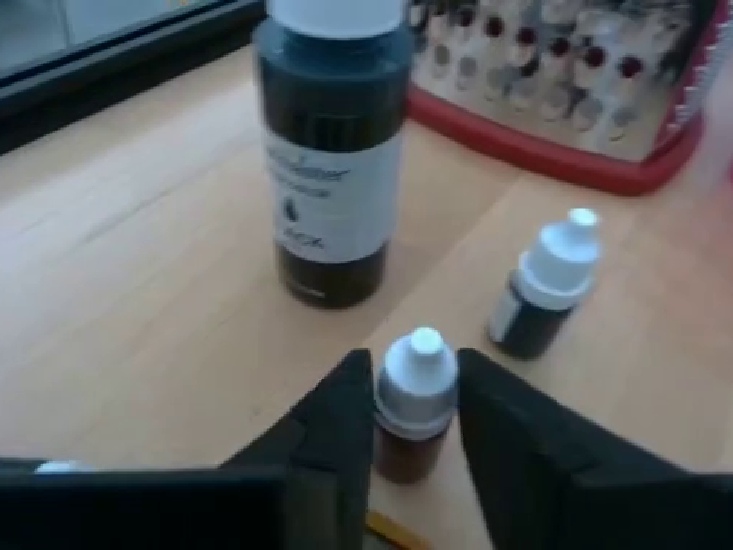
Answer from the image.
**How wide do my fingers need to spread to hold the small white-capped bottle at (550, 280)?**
0.018 m.

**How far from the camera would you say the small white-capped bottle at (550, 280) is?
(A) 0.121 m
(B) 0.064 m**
(A) 0.121 m

